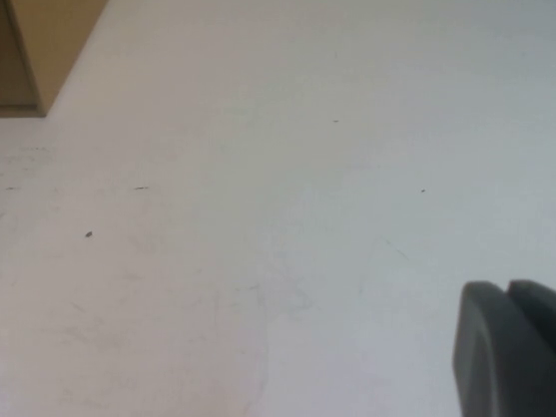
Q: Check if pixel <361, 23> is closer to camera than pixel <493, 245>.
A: nope
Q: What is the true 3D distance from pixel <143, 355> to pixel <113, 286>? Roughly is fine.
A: 5 cm
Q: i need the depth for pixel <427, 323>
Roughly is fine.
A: 29 cm
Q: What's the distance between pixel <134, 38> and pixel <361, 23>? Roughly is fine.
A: 21 cm
